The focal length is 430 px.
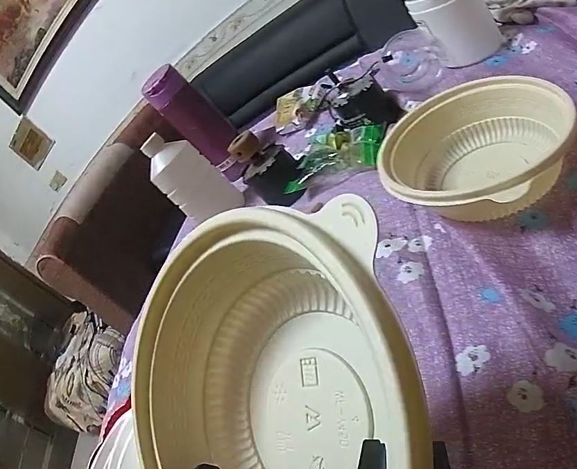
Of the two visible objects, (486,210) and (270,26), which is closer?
(486,210)

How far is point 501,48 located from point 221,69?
1.443m

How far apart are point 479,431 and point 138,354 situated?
0.551 feet

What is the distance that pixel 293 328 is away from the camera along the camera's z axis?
17.1 cm

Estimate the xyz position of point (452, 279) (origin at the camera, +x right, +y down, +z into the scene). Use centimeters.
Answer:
(10.4, 2.7, 25.7)

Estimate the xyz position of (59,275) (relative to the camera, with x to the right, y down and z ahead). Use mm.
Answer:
(-824, 87, 1371)

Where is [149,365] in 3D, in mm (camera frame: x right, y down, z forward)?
(-65, 54, 180)

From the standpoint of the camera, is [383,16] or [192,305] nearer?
[192,305]

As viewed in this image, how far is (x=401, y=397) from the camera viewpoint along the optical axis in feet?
0.280

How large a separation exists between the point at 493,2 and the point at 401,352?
1.845 ft

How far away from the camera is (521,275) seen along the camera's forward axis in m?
0.211

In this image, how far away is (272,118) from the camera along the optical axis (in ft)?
2.603

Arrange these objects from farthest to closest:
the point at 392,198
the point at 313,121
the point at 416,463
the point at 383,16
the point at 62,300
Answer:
the point at 62,300 → the point at 383,16 → the point at 313,121 → the point at 392,198 → the point at 416,463

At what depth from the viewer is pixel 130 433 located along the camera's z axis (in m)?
0.320

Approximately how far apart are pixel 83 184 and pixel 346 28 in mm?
1098

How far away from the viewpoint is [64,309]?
329.2 centimetres

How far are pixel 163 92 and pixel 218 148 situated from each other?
0.128 m

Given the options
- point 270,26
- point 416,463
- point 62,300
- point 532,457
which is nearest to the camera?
point 416,463

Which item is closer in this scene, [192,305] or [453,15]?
[192,305]

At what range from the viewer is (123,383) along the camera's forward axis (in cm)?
49.4

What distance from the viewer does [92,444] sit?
248.1 cm

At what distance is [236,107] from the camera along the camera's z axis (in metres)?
1.710

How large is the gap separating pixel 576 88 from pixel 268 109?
1440 mm
